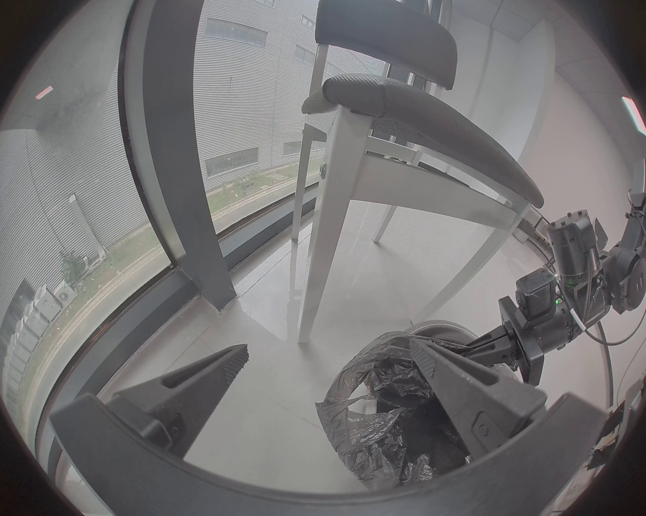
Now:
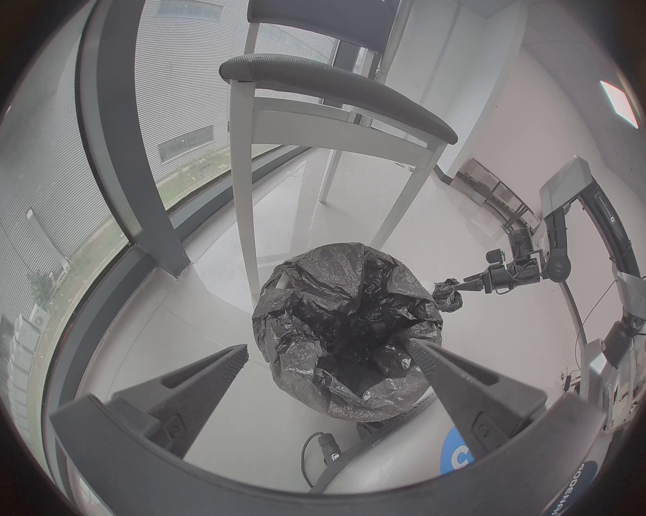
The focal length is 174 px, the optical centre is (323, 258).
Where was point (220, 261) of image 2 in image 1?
[268, 298]
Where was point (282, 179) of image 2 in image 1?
hidden
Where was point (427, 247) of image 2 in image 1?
[478, 295]
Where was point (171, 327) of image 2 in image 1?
hidden
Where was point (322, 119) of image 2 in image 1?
[433, 176]
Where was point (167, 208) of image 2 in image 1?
[217, 230]
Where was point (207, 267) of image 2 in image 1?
[254, 303]
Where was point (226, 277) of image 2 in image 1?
[274, 318]
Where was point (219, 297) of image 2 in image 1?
[265, 339]
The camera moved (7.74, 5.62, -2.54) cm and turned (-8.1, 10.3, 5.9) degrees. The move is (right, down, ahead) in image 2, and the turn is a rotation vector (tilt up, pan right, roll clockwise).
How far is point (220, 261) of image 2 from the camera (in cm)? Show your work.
Same point in image 1: (268, 298)
Lens distortion: too large to triangulate
Depth by eye ≈ 45.5 cm
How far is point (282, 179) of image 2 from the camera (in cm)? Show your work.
Same point in image 1: hidden, so can't triangulate
Depth by eye ≈ 76.2 cm
